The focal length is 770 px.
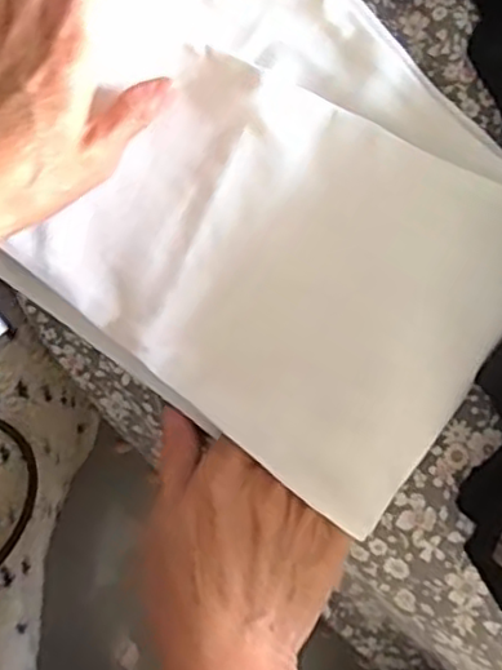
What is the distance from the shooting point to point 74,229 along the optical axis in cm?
37.8

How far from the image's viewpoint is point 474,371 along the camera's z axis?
37.4 centimetres

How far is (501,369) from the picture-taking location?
1.261 ft

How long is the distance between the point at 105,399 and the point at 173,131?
0.158 metres

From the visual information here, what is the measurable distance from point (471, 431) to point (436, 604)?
8.3 cm

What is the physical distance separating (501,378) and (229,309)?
0.131 meters

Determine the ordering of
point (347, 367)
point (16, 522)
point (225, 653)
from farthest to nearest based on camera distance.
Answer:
point (16, 522), point (347, 367), point (225, 653)

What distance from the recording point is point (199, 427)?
0.393 meters

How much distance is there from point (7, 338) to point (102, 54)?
16.5 centimetres

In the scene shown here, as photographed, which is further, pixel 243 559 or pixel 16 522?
pixel 16 522

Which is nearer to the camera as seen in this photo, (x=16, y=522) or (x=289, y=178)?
(x=289, y=178)

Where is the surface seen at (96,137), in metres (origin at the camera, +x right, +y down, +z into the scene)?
(-0.071, -0.091, 0.344)

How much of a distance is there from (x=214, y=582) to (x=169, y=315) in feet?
0.389

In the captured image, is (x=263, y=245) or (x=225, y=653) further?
(x=263, y=245)

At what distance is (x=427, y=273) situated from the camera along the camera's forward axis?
0.371 metres

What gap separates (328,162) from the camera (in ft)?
1.243

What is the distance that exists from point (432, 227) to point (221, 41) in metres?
0.144

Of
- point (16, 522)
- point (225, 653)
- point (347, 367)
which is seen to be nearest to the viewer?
point (225, 653)

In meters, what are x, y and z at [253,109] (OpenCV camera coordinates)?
(0.002, -0.112, 0.375)

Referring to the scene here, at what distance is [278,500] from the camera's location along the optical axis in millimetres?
368

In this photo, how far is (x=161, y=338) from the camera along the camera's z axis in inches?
14.76

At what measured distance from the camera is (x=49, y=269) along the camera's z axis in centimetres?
37.7

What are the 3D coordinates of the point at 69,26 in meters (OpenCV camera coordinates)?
(-0.081, -0.138, 0.325)
